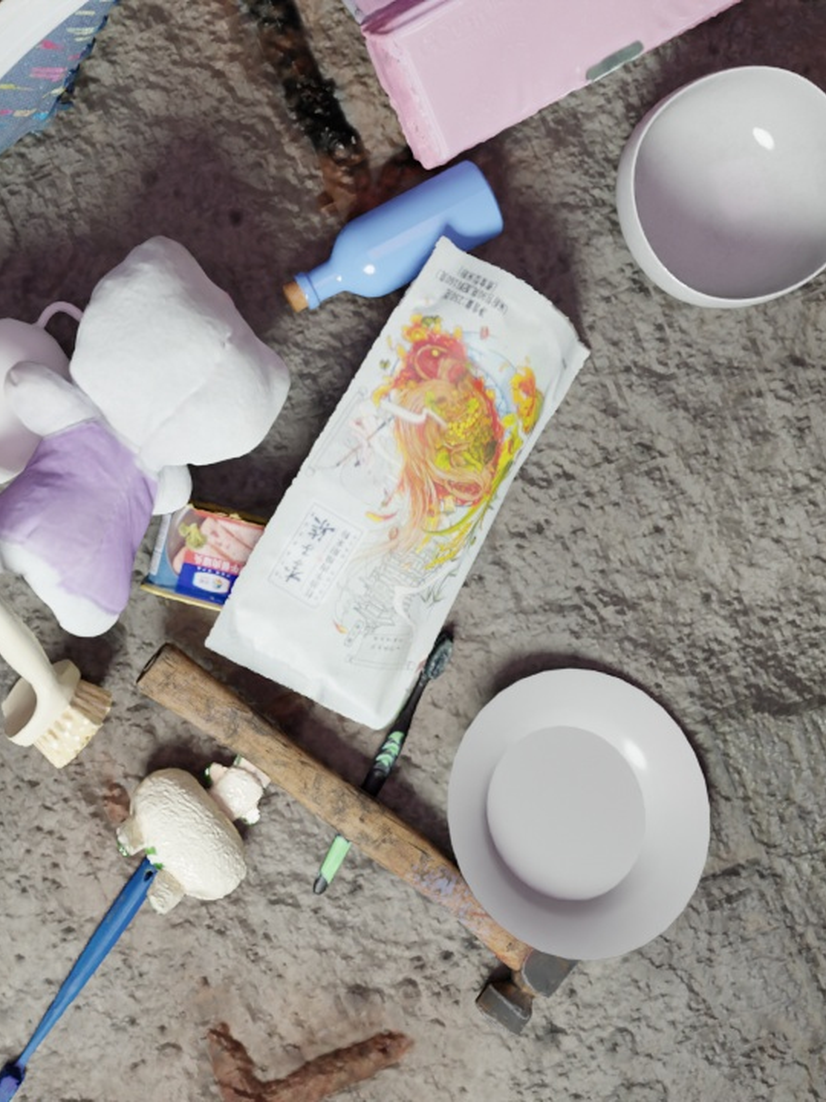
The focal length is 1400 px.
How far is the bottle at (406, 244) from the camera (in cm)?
82.8
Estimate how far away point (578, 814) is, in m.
0.850
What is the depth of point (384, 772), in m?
0.871
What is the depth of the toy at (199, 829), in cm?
86.5
